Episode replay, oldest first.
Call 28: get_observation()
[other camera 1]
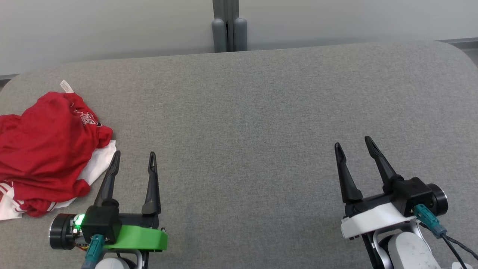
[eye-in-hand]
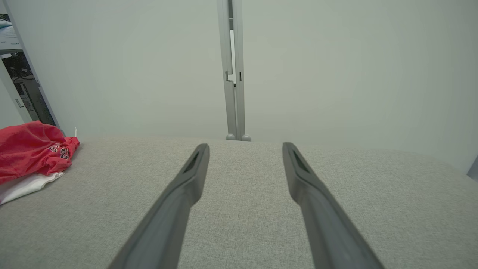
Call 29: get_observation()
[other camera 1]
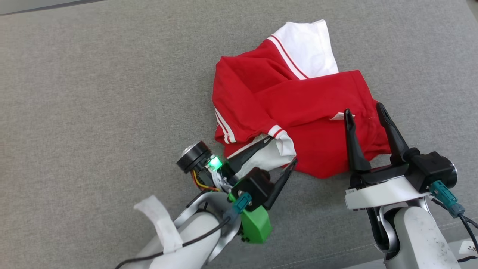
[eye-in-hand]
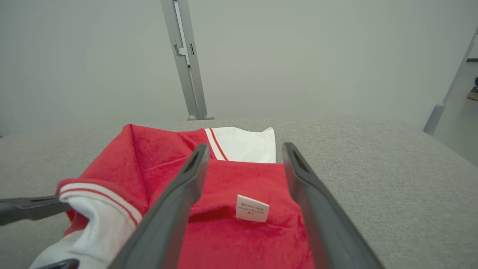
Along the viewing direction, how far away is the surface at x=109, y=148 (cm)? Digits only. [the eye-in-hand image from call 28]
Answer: 47
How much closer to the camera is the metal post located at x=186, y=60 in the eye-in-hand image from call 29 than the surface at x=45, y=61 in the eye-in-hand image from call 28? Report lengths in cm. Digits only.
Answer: 19
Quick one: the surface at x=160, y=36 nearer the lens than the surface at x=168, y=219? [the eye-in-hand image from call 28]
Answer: Nope
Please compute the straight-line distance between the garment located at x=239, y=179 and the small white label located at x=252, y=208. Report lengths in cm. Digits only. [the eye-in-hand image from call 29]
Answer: 6
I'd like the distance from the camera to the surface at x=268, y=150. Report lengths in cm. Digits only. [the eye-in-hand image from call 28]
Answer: 44
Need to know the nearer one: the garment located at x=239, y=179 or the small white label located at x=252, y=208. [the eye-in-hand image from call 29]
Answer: small white label
